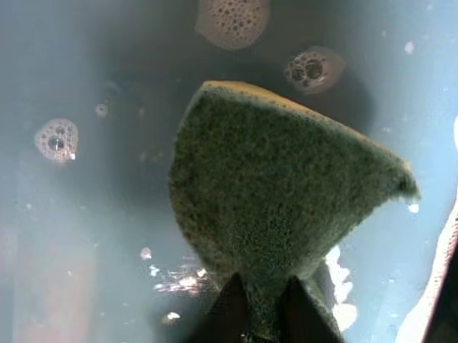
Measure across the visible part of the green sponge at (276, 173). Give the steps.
Actual span ~ 5.5 cm
Opposite edges: (198, 254), (330, 119)
Span in pixels = sqrt((330 - 198)**2 + (254 - 119)**2) = 189 px
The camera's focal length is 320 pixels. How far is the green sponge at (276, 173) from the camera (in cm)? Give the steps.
Distance = focal length * actual span / span in pixels = 320 * 5.5 / 189 = 9.3 cm
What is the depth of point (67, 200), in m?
0.10
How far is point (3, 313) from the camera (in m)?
0.11
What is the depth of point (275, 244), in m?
0.09
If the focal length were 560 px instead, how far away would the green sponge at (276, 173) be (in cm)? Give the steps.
Distance = focal length * actual span / span in pixels = 560 * 5.5 / 189 = 16.3 cm
